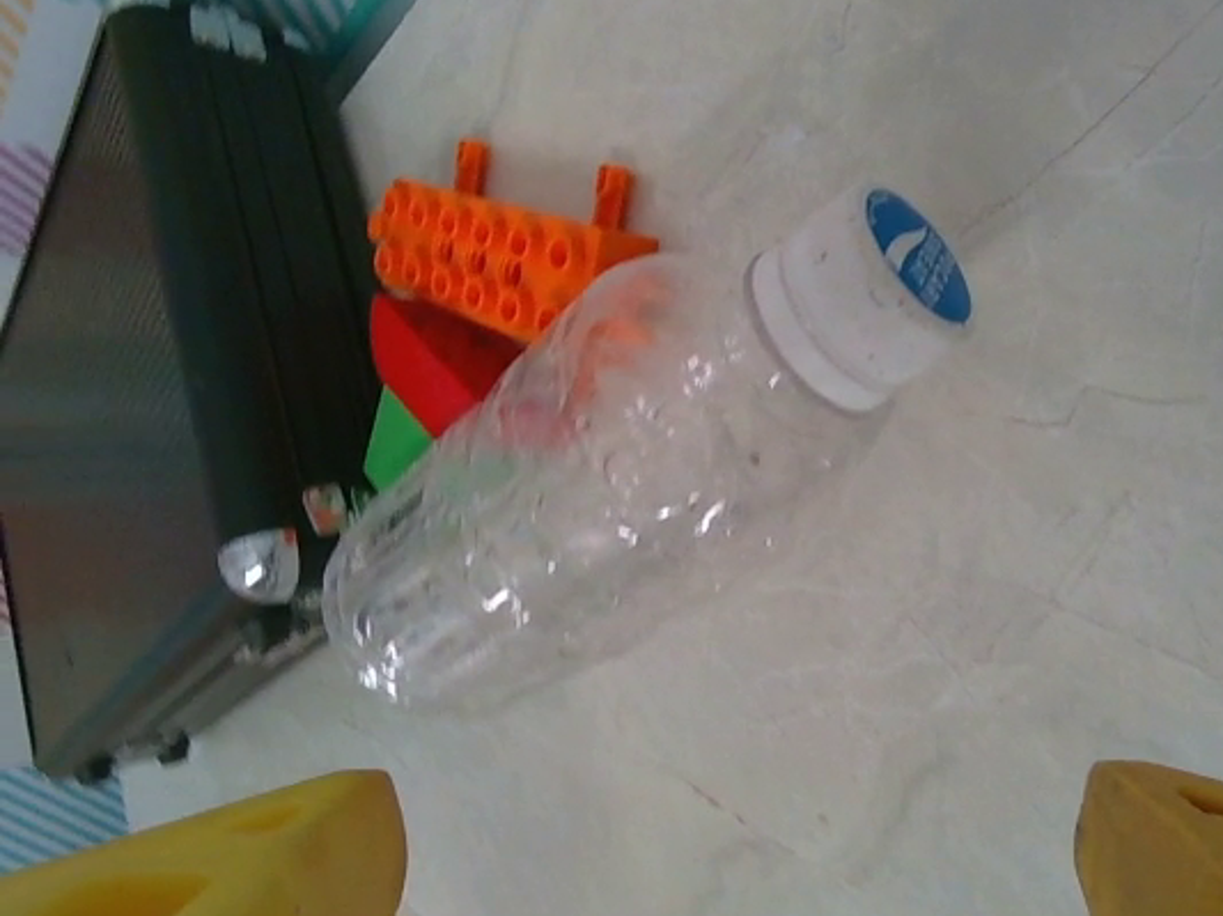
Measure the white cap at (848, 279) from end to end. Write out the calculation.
Real size: about 2.9 cm
Edges: (806, 223), (919, 374)
Apparent size = sqrt((919 - 806)^2 + (374 - 223)^2) = 189 px
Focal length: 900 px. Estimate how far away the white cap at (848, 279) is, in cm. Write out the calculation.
Depth = focal length * real size / apparent size = 900 * 2.9 / 189 = 13.8 cm
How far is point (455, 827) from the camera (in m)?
0.30
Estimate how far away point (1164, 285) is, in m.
0.14
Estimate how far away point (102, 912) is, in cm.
6.9
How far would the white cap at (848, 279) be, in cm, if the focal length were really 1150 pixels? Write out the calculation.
Depth = focal length * real size / apparent size = 1150 * 2.9 / 189 = 17.6 cm
